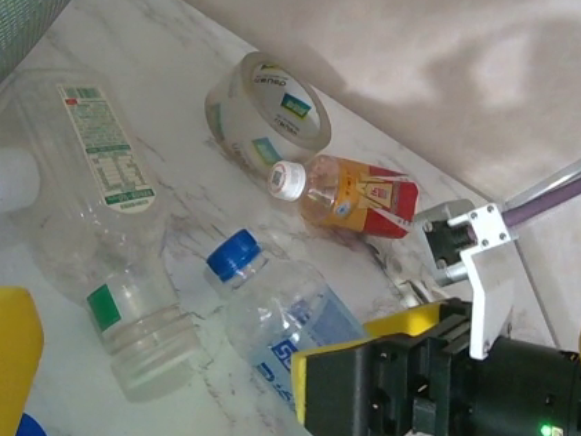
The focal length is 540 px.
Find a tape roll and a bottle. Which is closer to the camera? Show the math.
Tape roll: pixel (268, 117), depth ~ 41.8 cm
Bottle: pixel (283, 311), depth ~ 32.7 cm
Depths: 32.7 < 41.8
Answer: bottle
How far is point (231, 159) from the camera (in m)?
0.436
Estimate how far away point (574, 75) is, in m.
0.662
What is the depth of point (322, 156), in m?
0.447
